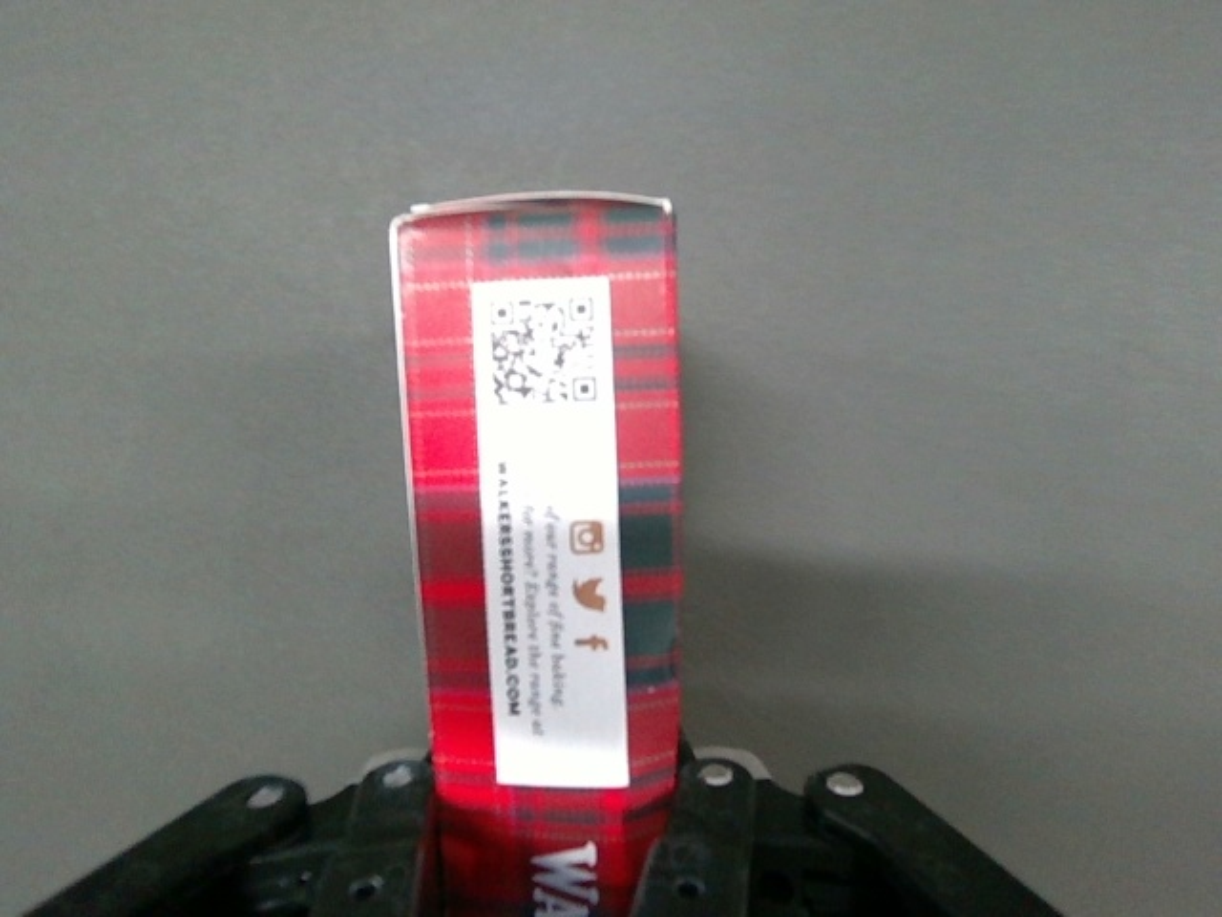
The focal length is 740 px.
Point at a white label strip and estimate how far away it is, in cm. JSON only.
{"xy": [541, 333], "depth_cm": 10.1}
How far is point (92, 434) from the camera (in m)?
0.213
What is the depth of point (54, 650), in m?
0.219
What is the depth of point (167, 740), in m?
0.221
